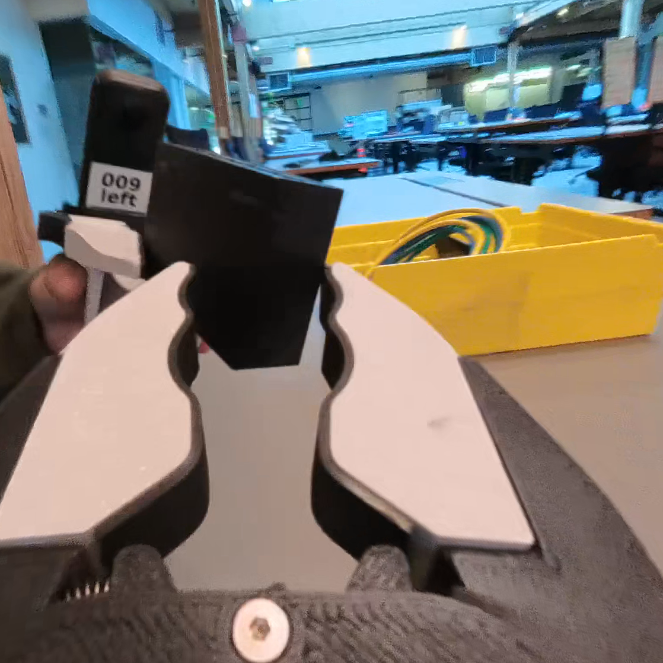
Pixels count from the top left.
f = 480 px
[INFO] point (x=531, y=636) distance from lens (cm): 6.0
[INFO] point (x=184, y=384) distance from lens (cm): 9.5
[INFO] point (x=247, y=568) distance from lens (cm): 26.1
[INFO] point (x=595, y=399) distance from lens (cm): 40.7
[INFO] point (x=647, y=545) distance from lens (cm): 27.9
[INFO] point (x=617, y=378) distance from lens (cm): 43.8
